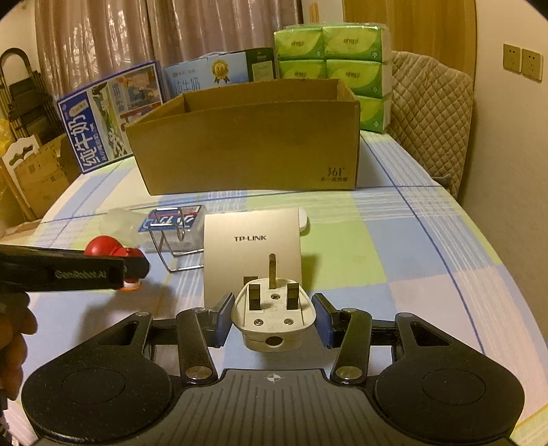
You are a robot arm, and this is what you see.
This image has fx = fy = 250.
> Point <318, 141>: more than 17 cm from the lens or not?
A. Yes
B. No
A. Yes
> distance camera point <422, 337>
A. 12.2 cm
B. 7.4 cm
B. 7.4 cm
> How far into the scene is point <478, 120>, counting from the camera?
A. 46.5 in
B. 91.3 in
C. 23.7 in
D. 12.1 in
C. 23.7 in
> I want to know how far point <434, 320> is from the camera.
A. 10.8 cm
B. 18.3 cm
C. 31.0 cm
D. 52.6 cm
B. 18.3 cm
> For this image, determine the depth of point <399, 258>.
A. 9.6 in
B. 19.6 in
A. 9.6 in
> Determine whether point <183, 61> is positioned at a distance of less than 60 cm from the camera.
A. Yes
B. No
B. No
